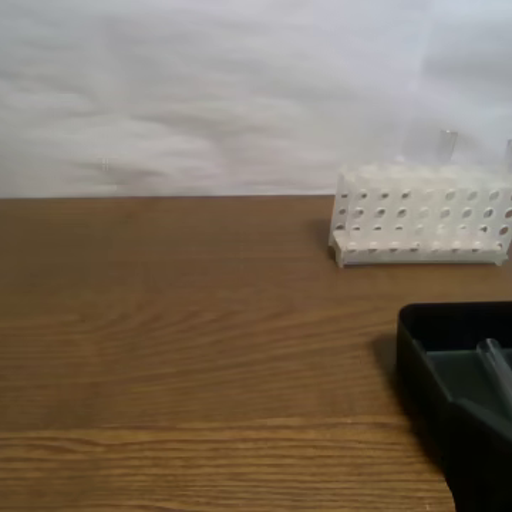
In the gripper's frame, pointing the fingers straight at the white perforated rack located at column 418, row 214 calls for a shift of 19 cm right and 9 cm down.
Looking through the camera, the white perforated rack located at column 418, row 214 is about 46 cm away.
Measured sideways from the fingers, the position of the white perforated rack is 19 cm right.
